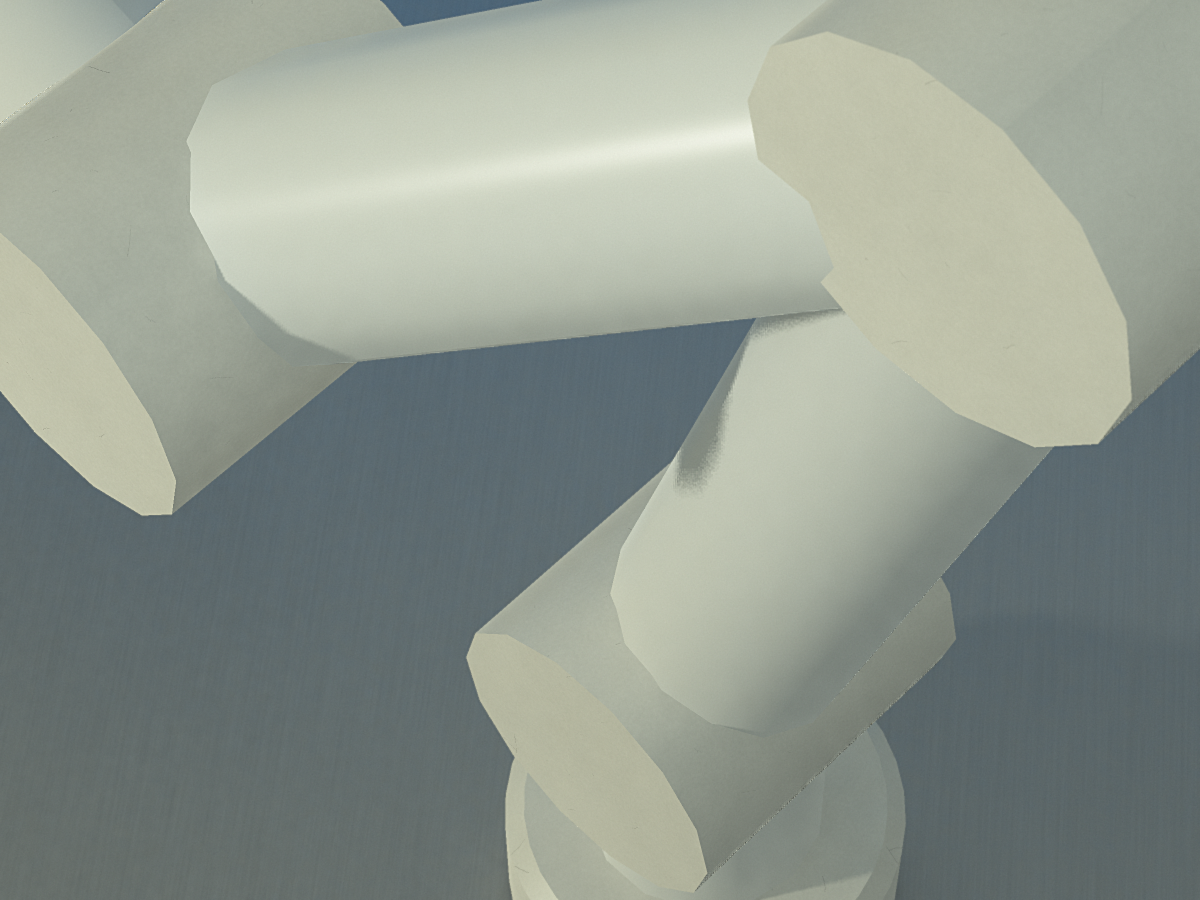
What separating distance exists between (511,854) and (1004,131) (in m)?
0.348

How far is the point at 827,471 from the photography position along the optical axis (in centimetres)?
52.4

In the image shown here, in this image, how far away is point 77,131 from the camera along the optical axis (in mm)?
524

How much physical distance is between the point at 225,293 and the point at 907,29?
0.142 m

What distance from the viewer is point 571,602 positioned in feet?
2.118

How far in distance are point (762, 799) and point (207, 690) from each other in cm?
17.8

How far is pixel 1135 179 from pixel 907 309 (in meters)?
0.049

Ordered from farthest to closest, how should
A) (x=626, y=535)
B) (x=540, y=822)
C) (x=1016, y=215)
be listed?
(x=540, y=822) > (x=626, y=535) > (x=1016, y=215)

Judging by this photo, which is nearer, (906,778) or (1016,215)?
(1016,215)

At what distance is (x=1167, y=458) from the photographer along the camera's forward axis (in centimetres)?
81.1

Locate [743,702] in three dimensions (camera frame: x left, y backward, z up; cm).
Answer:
(-2.5, -62.2, -4.5)

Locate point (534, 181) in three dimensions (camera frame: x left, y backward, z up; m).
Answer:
(0.009, -0.478, 0.037)

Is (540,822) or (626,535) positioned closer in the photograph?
(626,535)

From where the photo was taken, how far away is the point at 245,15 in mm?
535

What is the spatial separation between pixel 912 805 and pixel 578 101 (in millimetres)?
325

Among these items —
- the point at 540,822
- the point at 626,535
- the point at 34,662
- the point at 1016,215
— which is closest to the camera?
the point at 1016,215

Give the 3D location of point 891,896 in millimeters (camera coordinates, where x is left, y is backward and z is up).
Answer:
(-61, -733, -93)

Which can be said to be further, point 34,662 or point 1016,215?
point 34,662

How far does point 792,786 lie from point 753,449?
0.425 ft

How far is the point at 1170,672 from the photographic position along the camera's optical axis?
782mm

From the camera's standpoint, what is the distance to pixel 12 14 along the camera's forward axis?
0.560 meters

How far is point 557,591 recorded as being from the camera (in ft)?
2.130

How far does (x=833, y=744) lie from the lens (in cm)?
65.8
